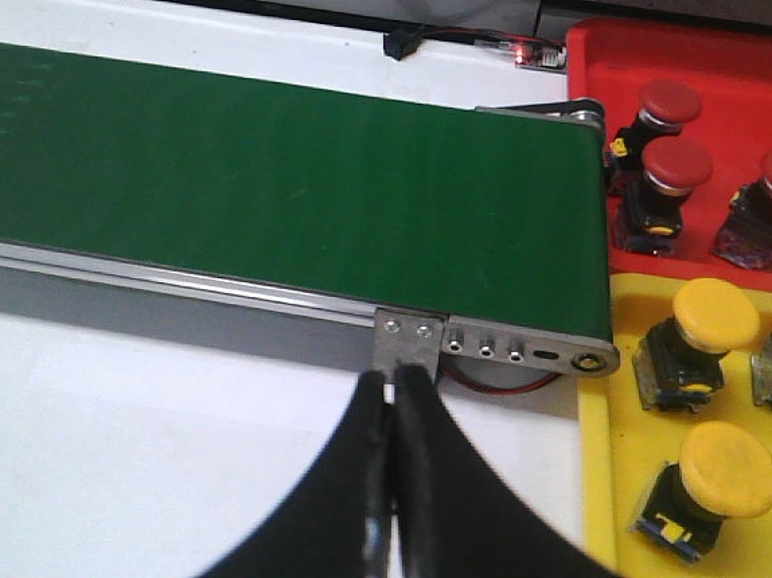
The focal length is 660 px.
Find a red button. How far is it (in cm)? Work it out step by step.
Location: (670, 101)
Edge pixels: (640, 101), (700, 101)
Span in pixels = 700 - 640 = 60 px
Real span ≈ 3.5 cm
Distance from the camera = focal length · real span / span in pixels = 660 · 3.5 / 60 = 38.5 cm
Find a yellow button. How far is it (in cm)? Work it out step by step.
Location: (730, 476)
Edge pixels: (710, 509), (749, 432)
Span in pixels = √((749 - 710)² + (509 - 432)²) = 86 px
Real span ≈ 3.6 cm
Distance from the camera = focal length · real span / span in pixels = 660 · 3.6 / 86 = 27.6 cm
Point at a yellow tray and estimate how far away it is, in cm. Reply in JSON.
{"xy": [628, 440], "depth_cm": 34.1}
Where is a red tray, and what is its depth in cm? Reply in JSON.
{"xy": [757, 84], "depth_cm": 53.0}
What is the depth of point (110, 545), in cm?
30.4
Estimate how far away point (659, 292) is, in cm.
36.7
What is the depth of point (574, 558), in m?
0.062
